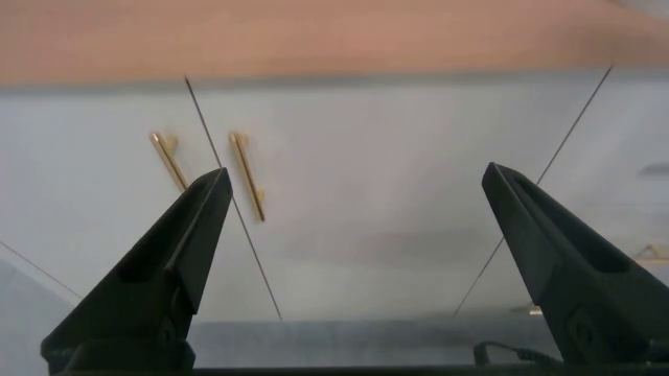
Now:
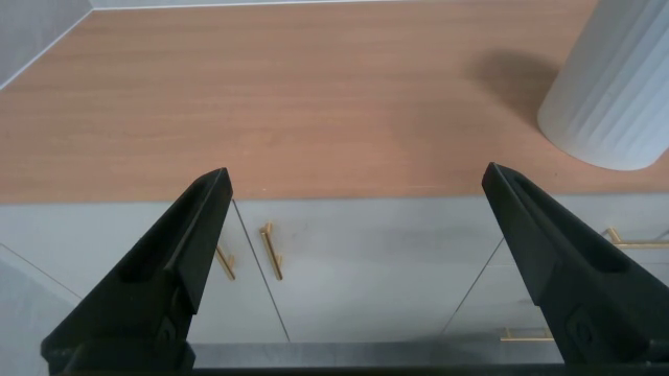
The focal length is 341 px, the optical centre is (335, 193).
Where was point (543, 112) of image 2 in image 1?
out of view
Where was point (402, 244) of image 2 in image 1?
[422, 158]
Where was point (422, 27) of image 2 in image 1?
out of view
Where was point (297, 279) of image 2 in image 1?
[284, 222]
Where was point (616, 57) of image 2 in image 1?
out of view
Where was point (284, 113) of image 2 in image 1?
out of view
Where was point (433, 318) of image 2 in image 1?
[451, 284]
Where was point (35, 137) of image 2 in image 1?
out of view
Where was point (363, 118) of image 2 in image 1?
out of view
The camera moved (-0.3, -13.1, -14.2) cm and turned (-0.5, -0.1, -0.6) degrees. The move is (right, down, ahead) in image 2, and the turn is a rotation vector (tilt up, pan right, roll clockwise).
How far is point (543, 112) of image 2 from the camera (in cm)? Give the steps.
In image 1: out of view, so can't triangulate
Estimated depth ≈ 49.5 cm
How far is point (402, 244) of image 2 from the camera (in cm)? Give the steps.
In image 1: (422, 158)
Lens distortion: small
With the camera's turn undone = (422, 158) rotated by (0.5, 0.1, 0.6) degrees = (423, 156)
Shift in y = 156 - 244 = -88 px
Pixels from centre = 156 - 193 = -37 px
Depth = (focal length × move down - pixels from centre × move ahead) / shift = (341 × (-13.1) - (-37) × (-14.2)) / (-88) = (-4467.1 - 525.4) / (-88) = -4992.5 / (-88) = 56.7 cm
